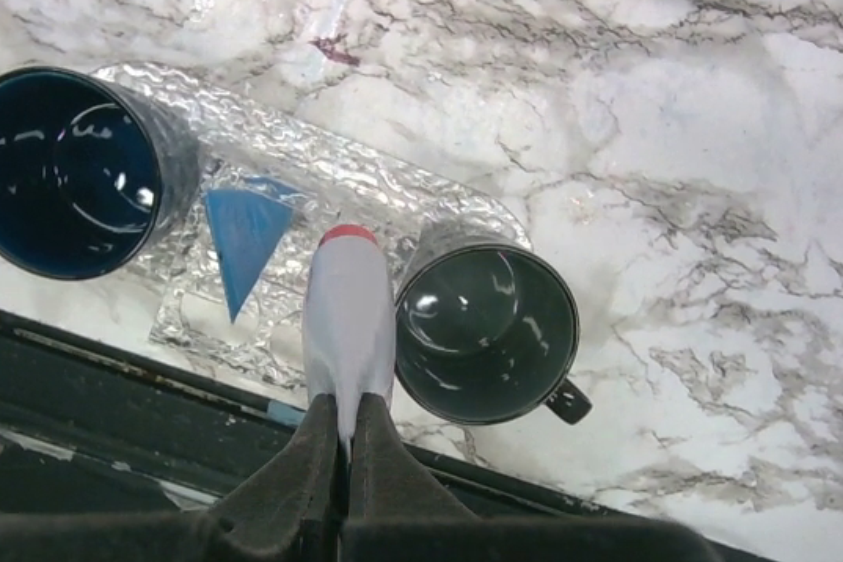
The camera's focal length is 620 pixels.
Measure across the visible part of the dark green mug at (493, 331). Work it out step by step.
True size ≈ 9.2 cm
Endpoints: (493, 236), (493, 423)
Size in the image = 423 − 236 = 187 px
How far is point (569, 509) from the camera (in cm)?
43.2
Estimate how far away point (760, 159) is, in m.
0.360
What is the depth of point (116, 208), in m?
0.340
